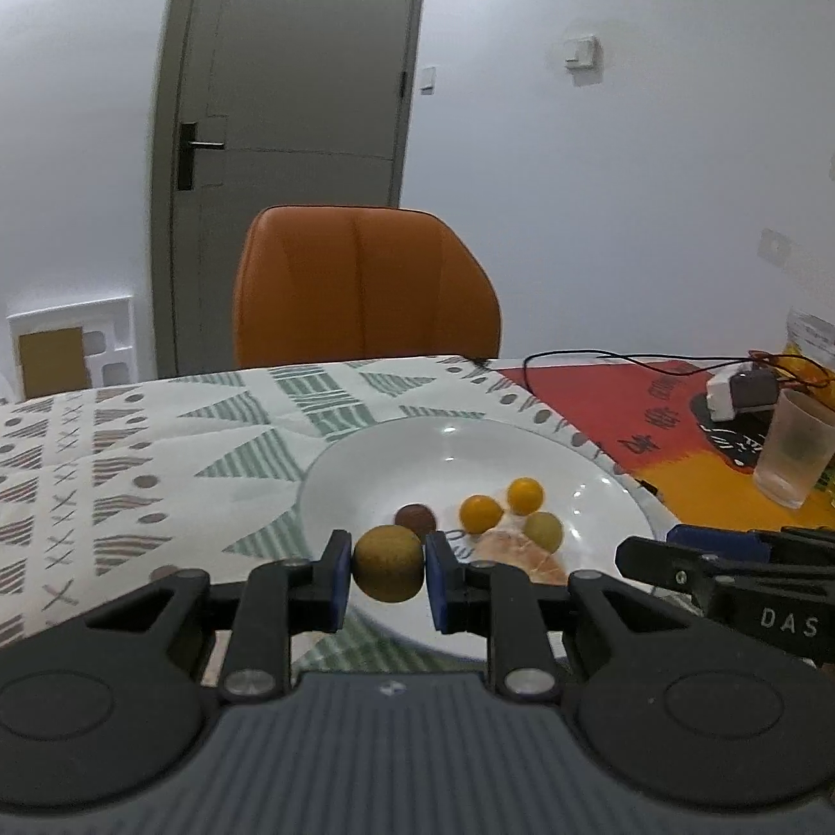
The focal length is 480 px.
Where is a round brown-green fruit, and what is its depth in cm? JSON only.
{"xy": [388, 563], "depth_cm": 13.1}
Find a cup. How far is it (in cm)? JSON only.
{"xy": [796, 450], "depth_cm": 33.7}
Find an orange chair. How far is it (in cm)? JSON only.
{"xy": [363, 290], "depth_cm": 77.8}
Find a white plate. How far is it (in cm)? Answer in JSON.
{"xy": [459, 443], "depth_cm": 33.4}
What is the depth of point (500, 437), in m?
0.337
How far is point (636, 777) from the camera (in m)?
0.038
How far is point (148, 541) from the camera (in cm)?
24.5
